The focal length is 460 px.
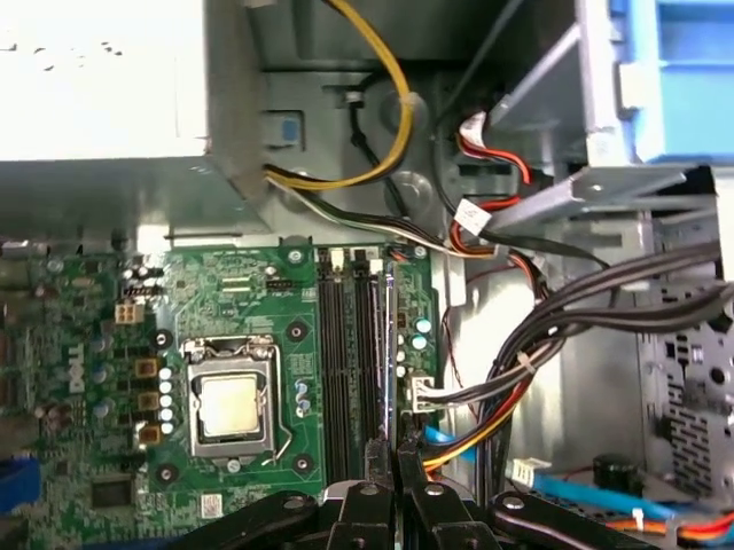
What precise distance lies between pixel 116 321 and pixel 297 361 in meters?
0.100

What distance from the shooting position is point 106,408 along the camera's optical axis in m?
0.242

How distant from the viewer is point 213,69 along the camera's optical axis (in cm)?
13.1

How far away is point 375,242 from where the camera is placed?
27.1 centimetres

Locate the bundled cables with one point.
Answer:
(551, 343)

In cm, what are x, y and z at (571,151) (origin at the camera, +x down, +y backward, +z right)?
(-7.5, -26.3, 12.0)

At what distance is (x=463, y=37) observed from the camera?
24.2cm

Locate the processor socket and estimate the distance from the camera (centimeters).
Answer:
(229, 406), 25.0 centimeters

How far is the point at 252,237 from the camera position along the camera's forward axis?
26.7cm

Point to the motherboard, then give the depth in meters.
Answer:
(229, 287), 0.259 meters

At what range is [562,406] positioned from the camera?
0.293m

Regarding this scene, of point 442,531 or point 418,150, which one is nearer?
point 442,531

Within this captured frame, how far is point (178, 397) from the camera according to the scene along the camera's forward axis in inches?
9.92

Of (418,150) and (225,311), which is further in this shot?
(418,150)

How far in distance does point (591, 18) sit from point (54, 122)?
14.8 cm

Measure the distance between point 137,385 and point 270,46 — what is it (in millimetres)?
202

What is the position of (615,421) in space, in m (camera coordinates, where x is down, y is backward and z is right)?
(0.092, -0.296, 0.164)

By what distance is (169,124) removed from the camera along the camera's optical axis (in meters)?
0.120

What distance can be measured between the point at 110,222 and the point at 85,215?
18mm

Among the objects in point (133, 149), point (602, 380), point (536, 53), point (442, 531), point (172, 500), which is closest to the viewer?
point (442, 531)
